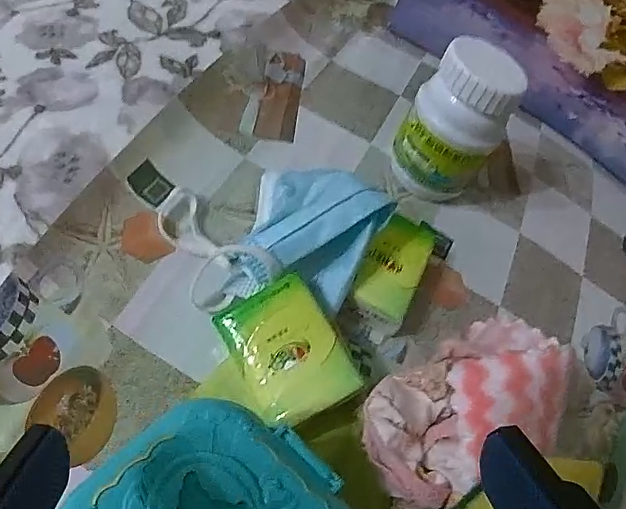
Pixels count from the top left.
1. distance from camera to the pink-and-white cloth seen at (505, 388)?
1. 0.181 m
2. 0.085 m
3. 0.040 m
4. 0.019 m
1
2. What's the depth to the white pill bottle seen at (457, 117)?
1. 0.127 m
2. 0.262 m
2
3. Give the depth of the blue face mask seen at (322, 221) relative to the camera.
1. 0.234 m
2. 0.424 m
1
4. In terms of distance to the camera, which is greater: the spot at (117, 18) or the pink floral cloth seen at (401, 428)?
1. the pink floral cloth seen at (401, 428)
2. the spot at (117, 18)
2
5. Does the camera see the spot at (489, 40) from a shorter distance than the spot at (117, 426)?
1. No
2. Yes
1
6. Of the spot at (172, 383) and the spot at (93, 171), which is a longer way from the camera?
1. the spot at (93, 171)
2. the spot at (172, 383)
1
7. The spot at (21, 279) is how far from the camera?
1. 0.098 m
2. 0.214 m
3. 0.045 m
2
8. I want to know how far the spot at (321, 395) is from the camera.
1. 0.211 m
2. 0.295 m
1
